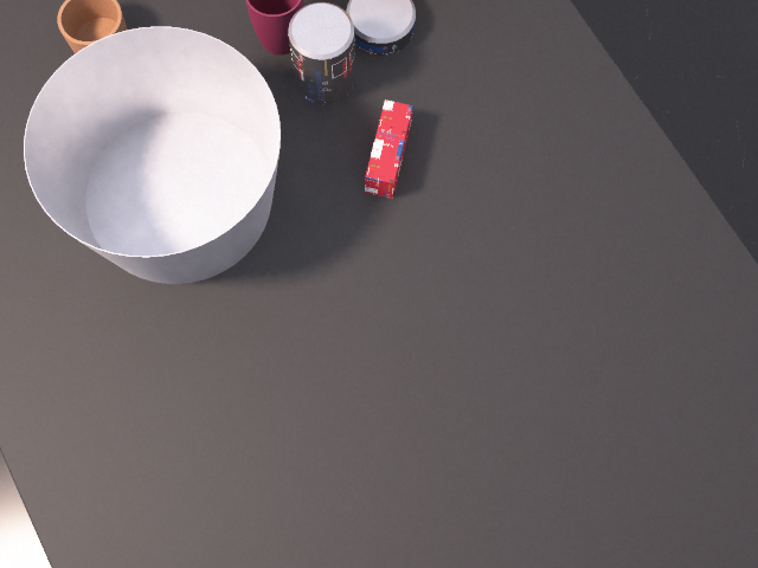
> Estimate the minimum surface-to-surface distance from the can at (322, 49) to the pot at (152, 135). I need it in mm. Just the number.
69
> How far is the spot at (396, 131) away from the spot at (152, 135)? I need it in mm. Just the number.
292
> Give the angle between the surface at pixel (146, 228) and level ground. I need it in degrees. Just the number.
0
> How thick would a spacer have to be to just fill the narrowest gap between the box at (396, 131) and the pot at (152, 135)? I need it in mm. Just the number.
101
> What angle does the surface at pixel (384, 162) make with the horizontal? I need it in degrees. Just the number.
0
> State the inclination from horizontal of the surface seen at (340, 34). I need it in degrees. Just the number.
0
